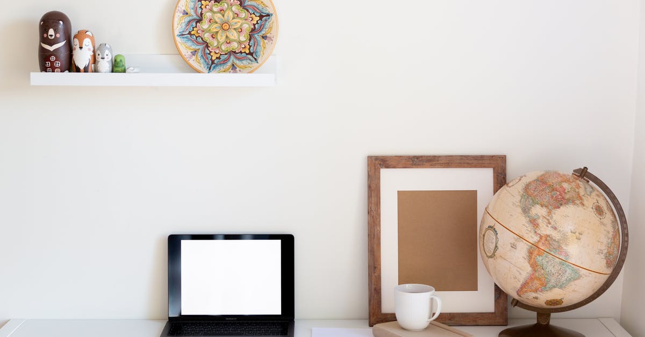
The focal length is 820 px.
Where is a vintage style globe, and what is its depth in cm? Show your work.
Position in the image: (552, 240)
Endpoints: (492, 276), (617, 202)
Apparent size = √((617 - 492)² + (276 - 202)²) = 145 px
Actual size ≈ 30.9 cm
Distance from the camera = focal length × actual size / apparent size = 820 × 30.9 / 145 = 174.7 cm
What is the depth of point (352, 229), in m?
1.994
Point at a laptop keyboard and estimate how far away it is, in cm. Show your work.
Position in the image: (229, 328)
Endpoints: (169, 330), (287, 328)
Apparent size = √((287 - 169)² + (330 - 328)²) = 118 px
Actual size ≈ 27.7 cm
Distance from the camera = focal length × actual size / apparent size = 820 × 27.7 / 118 = 192.5 cm
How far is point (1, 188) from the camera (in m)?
1.973
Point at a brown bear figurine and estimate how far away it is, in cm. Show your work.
Position in the image: (55, 42)
Endpoints: (55, 10), (55, 71)
Apparent size = 71 - 10 = 61 px
Actual size ≈ 14.0 cm
Distance from the camera = focal length × actual size / apparent size = 820 × 14.0 / 61 = 188.2 cm
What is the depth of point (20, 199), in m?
1.977
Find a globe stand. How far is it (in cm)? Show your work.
Position in the image: (539, 329)
Endpoints: (499, 333), (583, 334)
Apparent size = √((583 - 499)² + (334 - 333)²) = 84 px
Actual size ≈ 19.1 cm
Distance from the camera = focal length × actual size / apparent size = 820 × 19.1 / 84 = 186.5 cm
